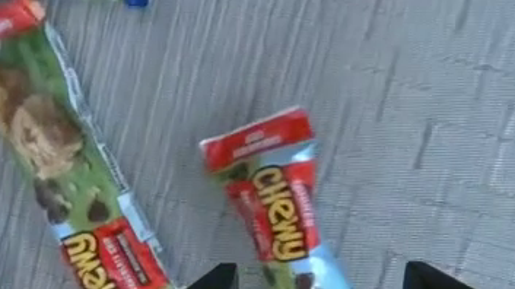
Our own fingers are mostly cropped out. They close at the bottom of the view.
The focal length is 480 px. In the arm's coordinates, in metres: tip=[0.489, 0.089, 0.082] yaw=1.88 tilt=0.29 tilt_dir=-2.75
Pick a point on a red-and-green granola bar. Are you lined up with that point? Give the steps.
Red-and-green granola bar: at (302, 276)
Going straight down, the gripper lands at: (307, 242)
Offset right in the image ≈ -0.001 m
Offset up in the image ≈ -0.012 m
Image right, in the arm's axes = (cos(yaw), sin(yaw)) = (cos(1.88), sin(1.88)) = (-0.304, 0.953)
Image up, in the arm's axes = (-sin(yaw), cos(yaw)) = (-0.953, -0.304)
Move = offset right · image right + offset up · image up = -0.001 · (-0.304, 0.953) + (-0.012) · (-0.953, -0.304) = (0.012, 0.003) m
New position = tip + move = (0.489, 0.089) + (0.012, 0.003) = (0.501, 0.092) m
Distance to move = √(0.012² + 0.003²) = 0.012 m
Lined up (within 0.02 m)? 0.012 < 0.02, so yes
